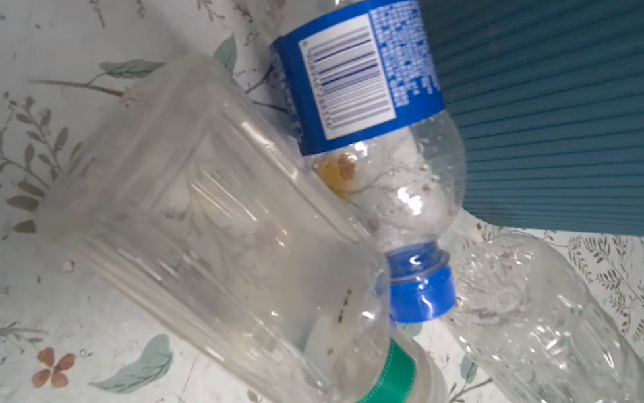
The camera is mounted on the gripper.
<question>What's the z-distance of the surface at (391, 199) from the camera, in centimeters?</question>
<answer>16.0 cm</answer>
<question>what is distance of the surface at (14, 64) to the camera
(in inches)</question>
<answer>5.0 in</answer>
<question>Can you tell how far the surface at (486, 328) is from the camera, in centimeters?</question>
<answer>21.7 cm</answer>
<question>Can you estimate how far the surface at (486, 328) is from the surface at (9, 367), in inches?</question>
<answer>7.5 in</answer>
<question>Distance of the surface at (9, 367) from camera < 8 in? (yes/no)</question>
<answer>yes</answer>
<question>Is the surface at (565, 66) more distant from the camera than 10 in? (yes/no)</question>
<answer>no</answer>
